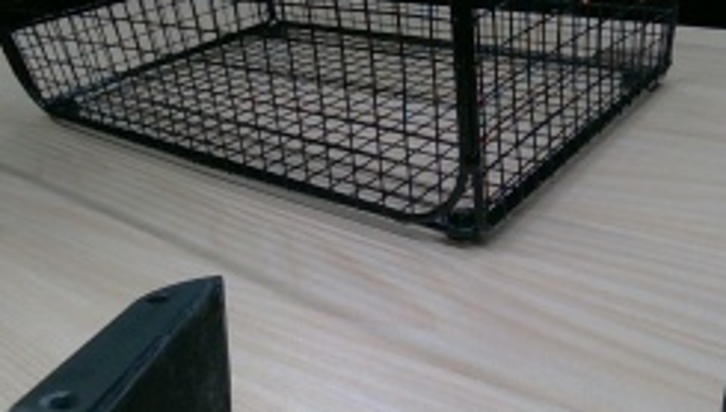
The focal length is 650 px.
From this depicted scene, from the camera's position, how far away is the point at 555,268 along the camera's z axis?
0.725 feet

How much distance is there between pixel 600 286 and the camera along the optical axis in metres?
0.209

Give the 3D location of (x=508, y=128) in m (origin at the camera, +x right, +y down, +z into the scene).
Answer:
(0.072, -0.038, 0.319)

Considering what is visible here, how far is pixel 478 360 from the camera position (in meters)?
0.187

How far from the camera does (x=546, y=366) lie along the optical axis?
18.1 centimetres

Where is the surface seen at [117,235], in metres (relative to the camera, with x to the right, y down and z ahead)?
(-0.103, 0.013, 0.281)

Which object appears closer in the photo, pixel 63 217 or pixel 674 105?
pixel 63 217

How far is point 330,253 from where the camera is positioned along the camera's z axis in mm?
248

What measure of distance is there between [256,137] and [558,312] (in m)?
0.203

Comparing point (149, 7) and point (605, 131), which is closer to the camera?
point (605, 131)

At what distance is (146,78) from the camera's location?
458 millimetres

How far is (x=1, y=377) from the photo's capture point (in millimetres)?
208

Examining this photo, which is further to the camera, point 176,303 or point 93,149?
point 93,149

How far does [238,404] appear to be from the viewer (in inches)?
7.27

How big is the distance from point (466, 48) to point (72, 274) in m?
0.173

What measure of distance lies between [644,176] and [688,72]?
0.441ft

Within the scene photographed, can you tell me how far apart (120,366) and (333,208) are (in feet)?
0.679
